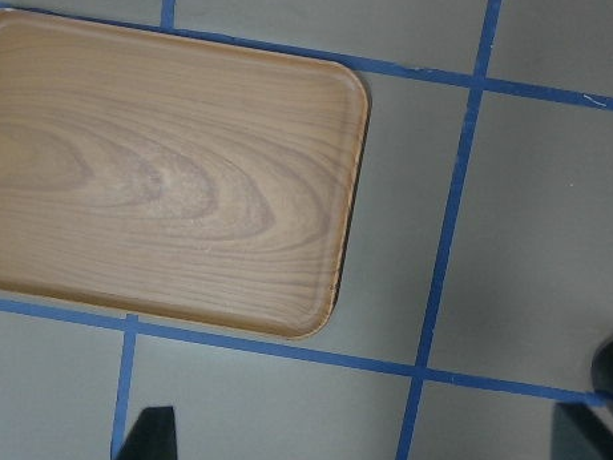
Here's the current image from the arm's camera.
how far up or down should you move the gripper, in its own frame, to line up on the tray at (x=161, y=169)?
Up 4.3 centimetres.
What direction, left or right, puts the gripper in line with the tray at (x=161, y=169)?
Left.
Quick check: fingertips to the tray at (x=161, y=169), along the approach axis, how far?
33.9 centimetres.
